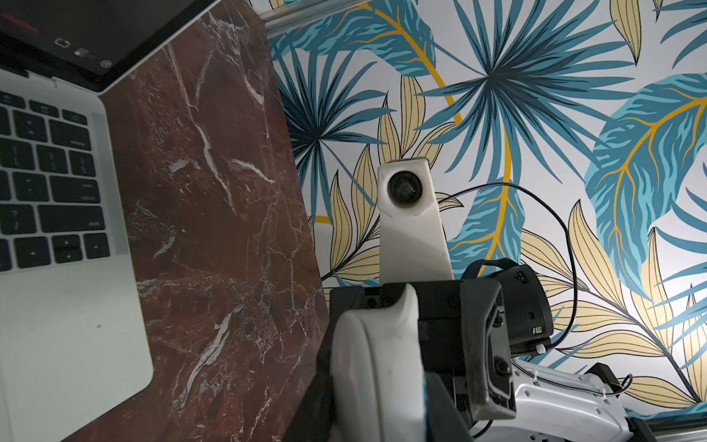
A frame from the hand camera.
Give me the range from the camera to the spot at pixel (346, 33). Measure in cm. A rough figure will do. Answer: approximately 73 cm
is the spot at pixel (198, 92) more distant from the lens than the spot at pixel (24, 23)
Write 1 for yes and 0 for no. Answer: 1
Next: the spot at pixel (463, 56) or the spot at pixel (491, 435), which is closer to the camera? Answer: the spot at pixel (491, 435)
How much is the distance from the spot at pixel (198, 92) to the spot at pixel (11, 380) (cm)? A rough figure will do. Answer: approximately 33 cm
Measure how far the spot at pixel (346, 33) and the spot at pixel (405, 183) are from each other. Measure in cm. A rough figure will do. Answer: approximately 66 cm
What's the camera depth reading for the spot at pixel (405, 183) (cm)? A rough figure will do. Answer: approximately 20 cm
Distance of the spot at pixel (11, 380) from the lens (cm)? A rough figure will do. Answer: approximately 18 cm
